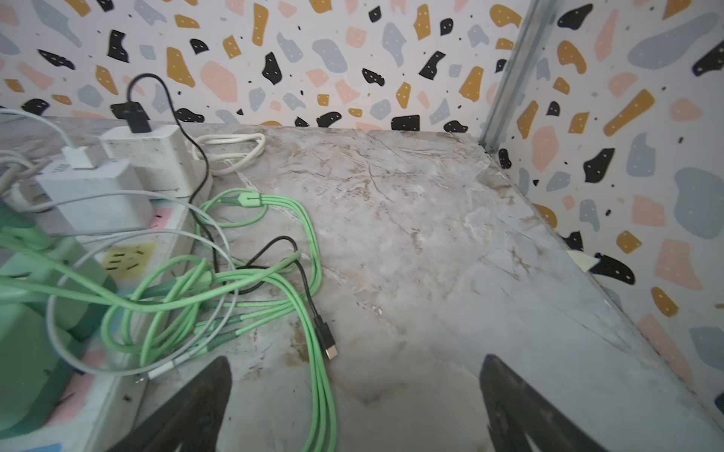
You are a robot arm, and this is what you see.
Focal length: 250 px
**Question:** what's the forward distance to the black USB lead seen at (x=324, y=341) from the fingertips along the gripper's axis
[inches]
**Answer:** about 2.5 in

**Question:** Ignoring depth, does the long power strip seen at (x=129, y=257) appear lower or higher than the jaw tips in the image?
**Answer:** higher

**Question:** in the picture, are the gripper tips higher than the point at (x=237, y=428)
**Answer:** yes

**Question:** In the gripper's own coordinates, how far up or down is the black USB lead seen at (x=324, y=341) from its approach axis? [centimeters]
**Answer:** down: 6.2 cm

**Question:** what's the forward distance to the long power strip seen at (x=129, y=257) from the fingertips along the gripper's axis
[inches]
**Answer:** about 3.8 in

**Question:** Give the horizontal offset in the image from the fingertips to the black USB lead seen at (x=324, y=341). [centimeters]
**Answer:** left: 2.4 cm

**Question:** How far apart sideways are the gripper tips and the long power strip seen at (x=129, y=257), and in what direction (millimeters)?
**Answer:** left: 174 mm

